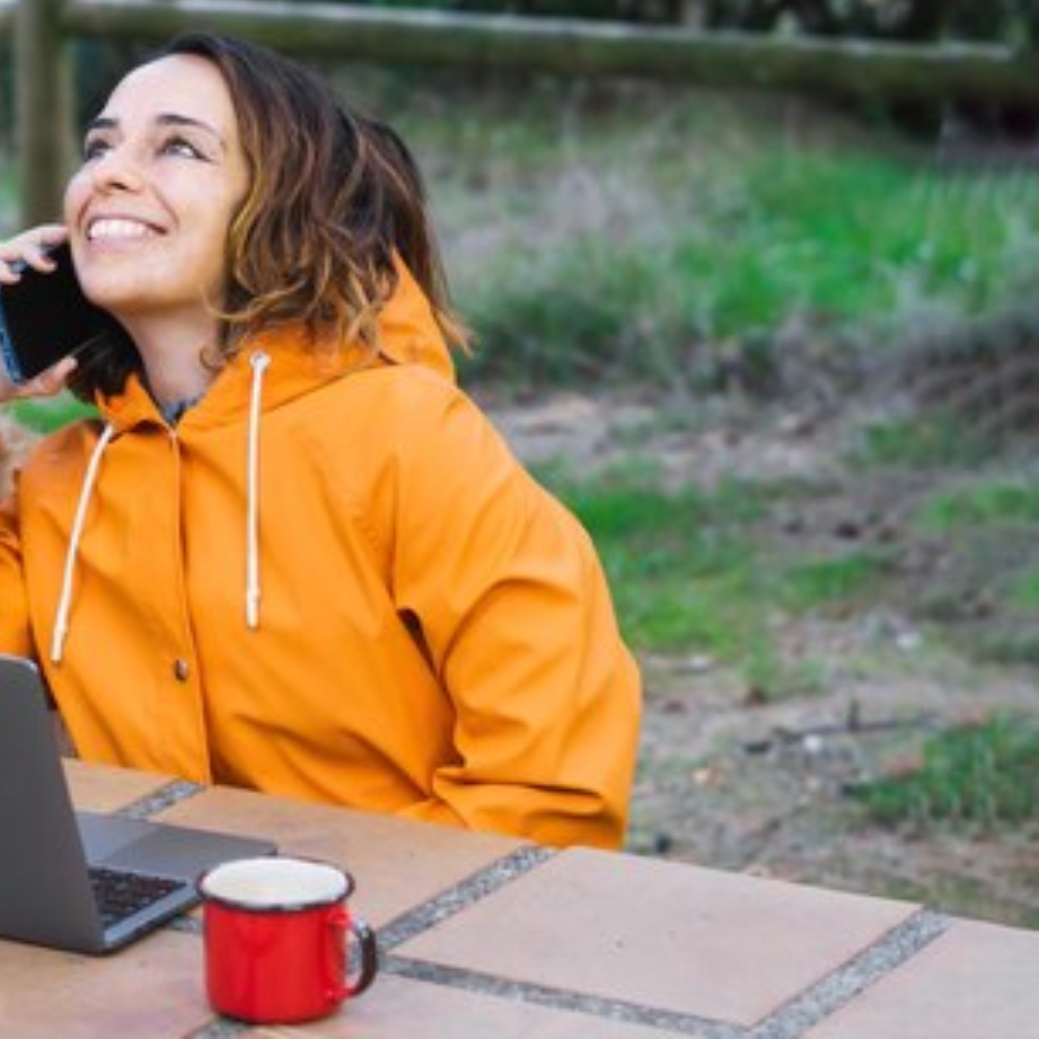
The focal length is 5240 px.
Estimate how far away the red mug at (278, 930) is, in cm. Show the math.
Edge pixels: (202, 941), (377, 941)
Actual size ≈ 11.7 cm
Size in the image = 377 − 202 = 175 px
Depth = focal length × actual size ÷ size in the image = 5240 × 11.7 ÷ 175 = 350.3 cm
